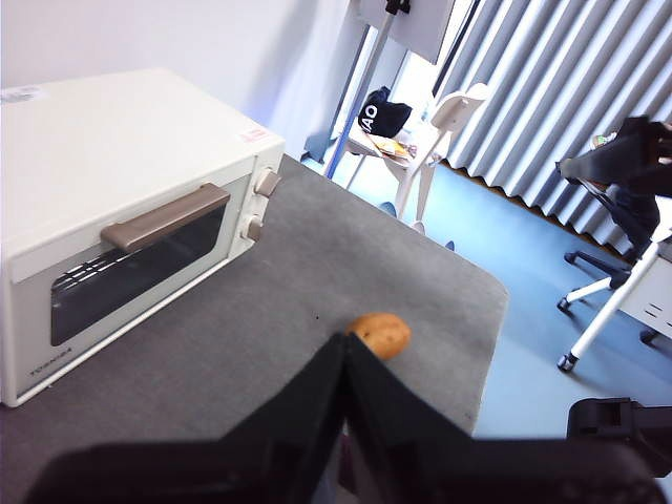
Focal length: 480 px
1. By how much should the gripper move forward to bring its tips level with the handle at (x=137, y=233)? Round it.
0.27m
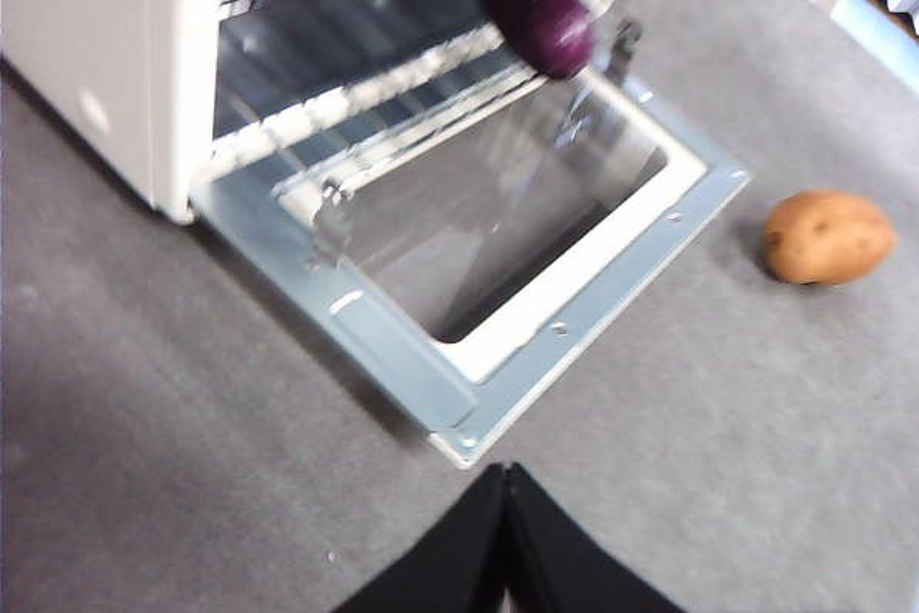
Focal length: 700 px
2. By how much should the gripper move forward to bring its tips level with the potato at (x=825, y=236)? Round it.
0.34m
